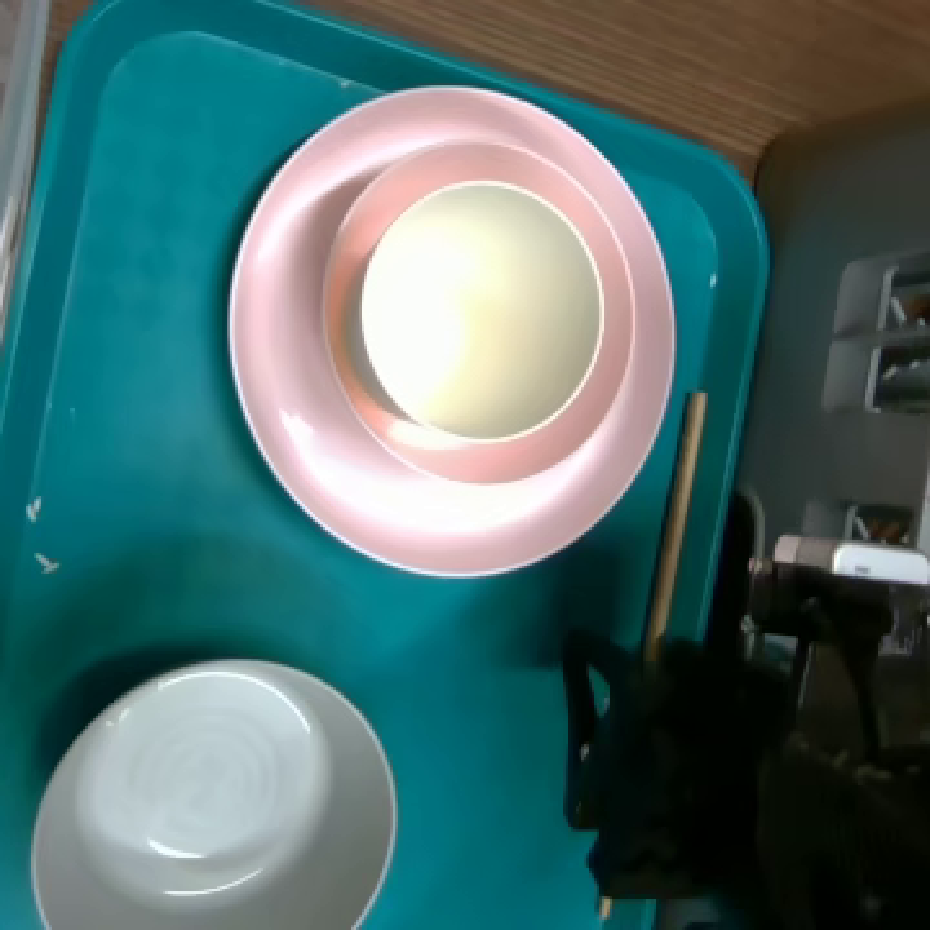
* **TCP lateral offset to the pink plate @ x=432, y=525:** Right 2.7cm
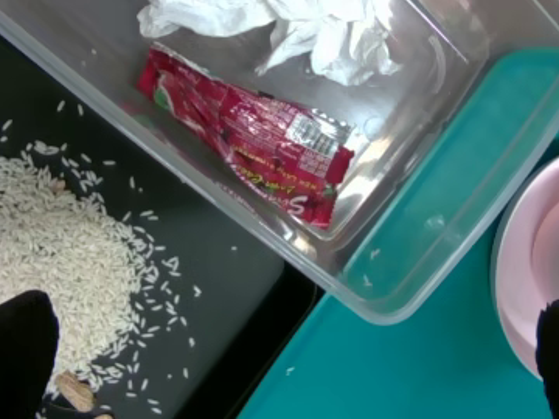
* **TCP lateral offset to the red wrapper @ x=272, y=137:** Left 1.7cm
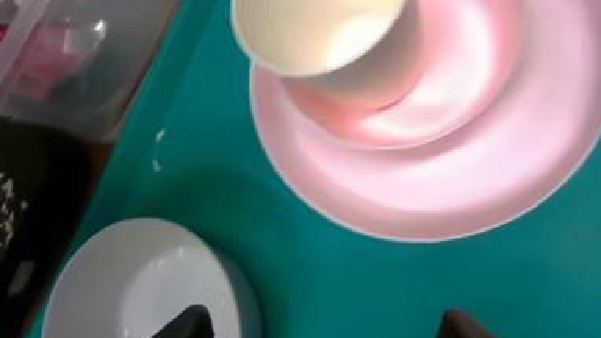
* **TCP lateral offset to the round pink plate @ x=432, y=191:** Right 5.4cm
